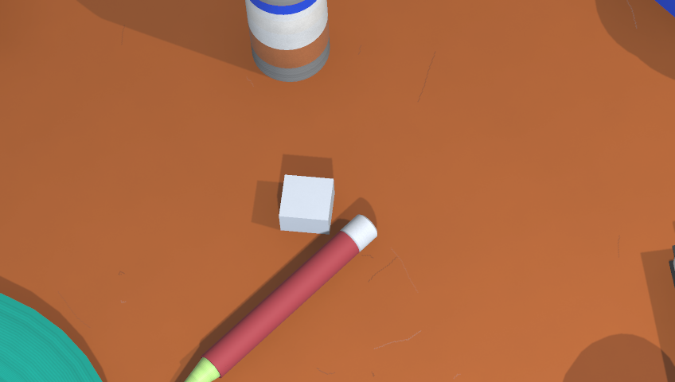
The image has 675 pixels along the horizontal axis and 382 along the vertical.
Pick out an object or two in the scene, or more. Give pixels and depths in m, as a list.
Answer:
- marker (284, 300): 1.226 m

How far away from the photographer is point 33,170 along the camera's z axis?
1.285 m

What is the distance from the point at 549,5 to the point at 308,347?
0.829ft

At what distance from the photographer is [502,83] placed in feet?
4.269

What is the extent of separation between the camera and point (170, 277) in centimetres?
125.2

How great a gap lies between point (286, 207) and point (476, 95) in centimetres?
13.2

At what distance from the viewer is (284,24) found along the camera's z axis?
1252mm

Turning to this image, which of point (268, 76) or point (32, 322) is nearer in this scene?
point (32, 322)

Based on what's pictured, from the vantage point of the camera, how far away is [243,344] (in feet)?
3.990

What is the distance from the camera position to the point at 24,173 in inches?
50.58

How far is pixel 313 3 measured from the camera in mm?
1246

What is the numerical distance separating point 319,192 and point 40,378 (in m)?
0.181

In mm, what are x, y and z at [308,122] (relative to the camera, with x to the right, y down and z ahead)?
(-16, -38, 1294)

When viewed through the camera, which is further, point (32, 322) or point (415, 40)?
point (415, 40)

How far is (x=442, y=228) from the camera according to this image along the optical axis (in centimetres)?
126.0

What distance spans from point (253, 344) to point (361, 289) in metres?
0.068

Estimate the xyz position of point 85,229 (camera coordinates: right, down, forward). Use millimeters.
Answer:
(-138, 21, 1267)
